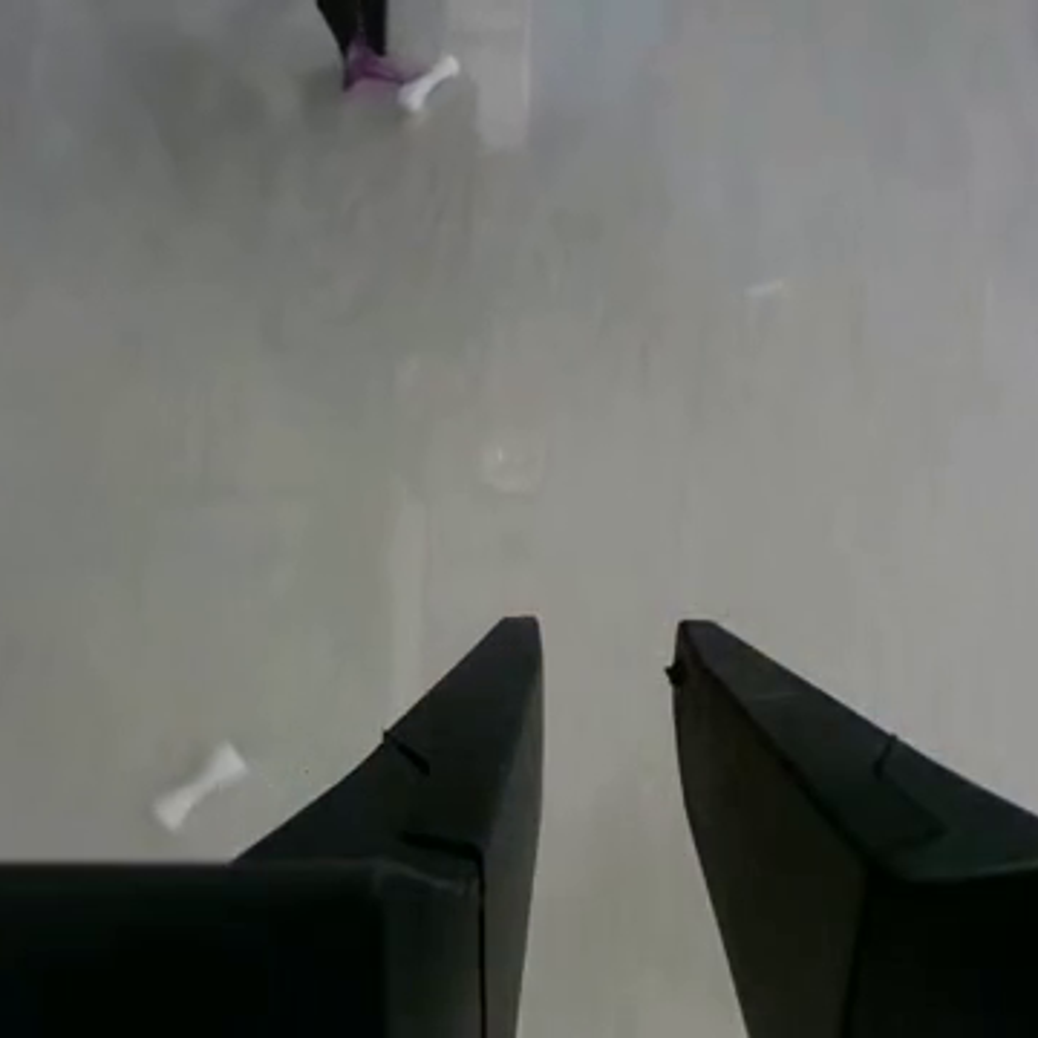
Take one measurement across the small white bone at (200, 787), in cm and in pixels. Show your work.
True size ~ 2.5 cm
Edge pixels: (159, 823), (238, 755)
Size in pixels = sqrt((238 - 159)**2 + (823 - 755)**2) = 104 px
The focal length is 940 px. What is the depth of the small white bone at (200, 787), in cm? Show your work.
Distance = focal length * true size / size in pixels = 940 * 2.5 / 104 = 22.6 cm
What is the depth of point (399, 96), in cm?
31.8
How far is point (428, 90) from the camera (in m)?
0.32
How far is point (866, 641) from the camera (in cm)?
25.3
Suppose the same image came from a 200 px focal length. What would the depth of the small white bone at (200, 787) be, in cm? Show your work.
Distance = focal length * true size / size in pixels = 200 * 2.5 / 104 = 4.8 cm
